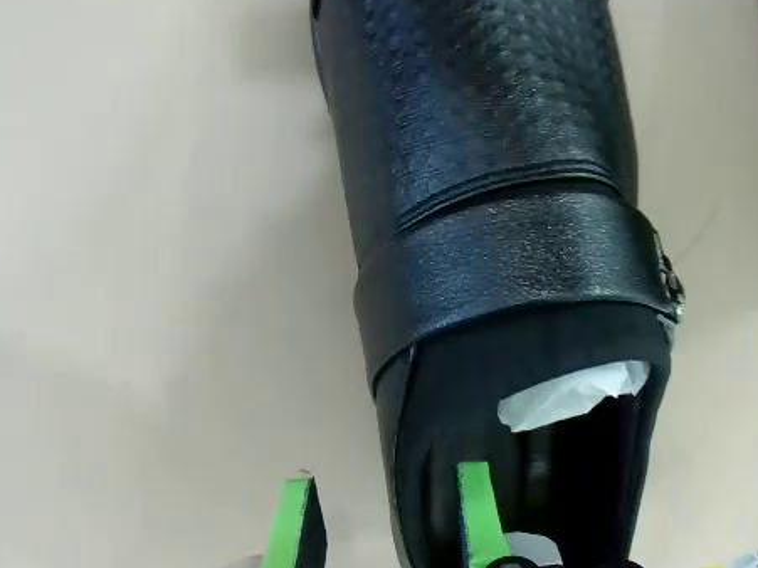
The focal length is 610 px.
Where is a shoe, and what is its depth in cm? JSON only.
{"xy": [516, 276], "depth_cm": 11.2}
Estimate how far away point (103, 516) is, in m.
0.231
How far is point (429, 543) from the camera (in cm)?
13.2
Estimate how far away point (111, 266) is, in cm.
19.2
